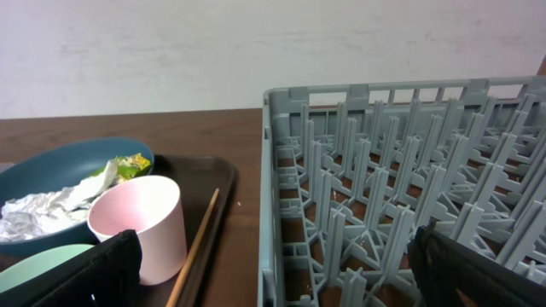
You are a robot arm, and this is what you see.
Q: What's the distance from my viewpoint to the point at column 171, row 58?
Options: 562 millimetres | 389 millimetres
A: 562 millimetres
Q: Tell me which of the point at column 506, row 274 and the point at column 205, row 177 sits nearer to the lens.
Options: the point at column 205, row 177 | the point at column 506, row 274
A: the point at column 506, row 274
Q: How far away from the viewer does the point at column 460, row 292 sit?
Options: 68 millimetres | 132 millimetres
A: 68 millimetres
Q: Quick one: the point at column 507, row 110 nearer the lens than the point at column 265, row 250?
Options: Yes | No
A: No
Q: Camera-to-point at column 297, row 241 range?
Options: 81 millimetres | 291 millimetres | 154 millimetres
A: 291 millimetres
